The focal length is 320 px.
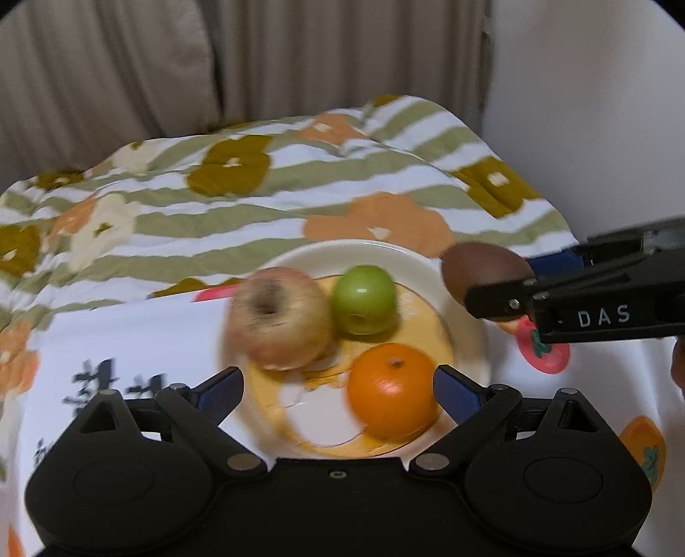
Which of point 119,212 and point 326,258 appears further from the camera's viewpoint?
point 119,212

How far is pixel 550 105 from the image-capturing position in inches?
27.72

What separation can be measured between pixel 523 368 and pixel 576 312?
17.3 centimetres

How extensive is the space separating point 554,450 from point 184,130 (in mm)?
1266

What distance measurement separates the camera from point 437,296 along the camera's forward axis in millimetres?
261

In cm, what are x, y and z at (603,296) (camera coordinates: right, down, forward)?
(8.6, 0.0, 7.6)

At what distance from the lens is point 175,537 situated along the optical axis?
3.7cm

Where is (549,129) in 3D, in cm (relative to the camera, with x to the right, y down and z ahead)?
(68.1, -54.1, 75.5)

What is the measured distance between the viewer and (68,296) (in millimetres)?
563

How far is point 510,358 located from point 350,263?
16.6 centimetres

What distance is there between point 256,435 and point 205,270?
1.580 feet

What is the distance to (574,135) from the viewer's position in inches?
25.65

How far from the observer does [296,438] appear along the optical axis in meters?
0.202

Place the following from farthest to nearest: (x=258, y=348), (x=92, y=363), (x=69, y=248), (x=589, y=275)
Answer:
(x=69, y=248) → (x=92, y=363) → (x=258, y=348) → (x=589, y=275)

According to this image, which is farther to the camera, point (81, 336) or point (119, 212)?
point (119, 212)

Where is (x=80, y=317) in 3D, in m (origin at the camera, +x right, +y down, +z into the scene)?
(-0.305, 0.024, 0.287)

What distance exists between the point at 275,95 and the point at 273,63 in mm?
134

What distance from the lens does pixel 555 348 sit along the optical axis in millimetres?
241

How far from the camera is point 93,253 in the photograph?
629 mm

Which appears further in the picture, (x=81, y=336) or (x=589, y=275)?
(x=81, y=336)

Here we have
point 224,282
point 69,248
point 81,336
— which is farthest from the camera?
point 69,248

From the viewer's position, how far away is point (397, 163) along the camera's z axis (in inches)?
27.69

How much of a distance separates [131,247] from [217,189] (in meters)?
0.264
